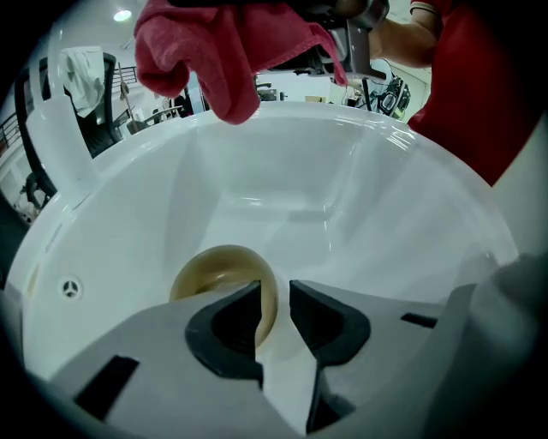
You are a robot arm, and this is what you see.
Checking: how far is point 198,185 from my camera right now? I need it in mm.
206 millimeters.
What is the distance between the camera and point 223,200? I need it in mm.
247 millimeters.
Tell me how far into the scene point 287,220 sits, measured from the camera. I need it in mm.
225 millimeters.
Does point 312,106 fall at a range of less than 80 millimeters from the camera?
No.
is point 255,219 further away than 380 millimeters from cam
No.
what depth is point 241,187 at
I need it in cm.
23.9 centimeters.
